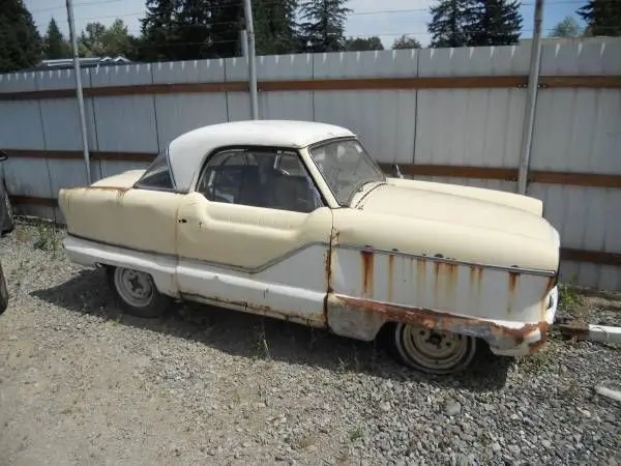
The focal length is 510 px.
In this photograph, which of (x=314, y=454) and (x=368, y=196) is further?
(x=368, y=196)

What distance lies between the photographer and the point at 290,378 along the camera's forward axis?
3609mm

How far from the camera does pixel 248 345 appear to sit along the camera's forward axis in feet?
13.4

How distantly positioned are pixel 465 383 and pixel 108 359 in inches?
104

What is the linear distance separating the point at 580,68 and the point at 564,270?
6.31 ft

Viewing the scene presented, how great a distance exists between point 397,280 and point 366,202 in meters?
0.64

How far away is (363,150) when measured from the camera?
452 cm

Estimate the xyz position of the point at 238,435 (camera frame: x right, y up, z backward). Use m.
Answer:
(-0.43, -1.20, -3.06)

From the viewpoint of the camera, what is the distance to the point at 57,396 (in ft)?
11.5

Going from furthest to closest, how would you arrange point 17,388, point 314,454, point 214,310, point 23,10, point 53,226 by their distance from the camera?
point 23,10
point 53,226
point 214,310
point 17,388
point 314,454

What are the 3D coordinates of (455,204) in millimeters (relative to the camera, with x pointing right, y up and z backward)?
(1051, 206, -3721)

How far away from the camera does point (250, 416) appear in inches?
127

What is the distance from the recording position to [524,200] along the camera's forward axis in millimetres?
4242

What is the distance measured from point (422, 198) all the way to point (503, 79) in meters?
1.93

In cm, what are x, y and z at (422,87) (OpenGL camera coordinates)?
(115, 148, -525)

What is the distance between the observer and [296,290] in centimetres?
365

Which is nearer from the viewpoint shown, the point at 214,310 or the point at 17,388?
the point at 17,388

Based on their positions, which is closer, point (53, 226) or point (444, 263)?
point (444, 263)

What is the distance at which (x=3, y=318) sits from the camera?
4.74 metres

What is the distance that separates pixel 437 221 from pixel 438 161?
2.20m

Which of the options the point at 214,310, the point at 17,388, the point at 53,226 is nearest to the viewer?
the point at 17,388

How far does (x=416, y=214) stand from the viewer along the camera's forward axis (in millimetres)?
3449

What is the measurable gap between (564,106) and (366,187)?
7.34ft
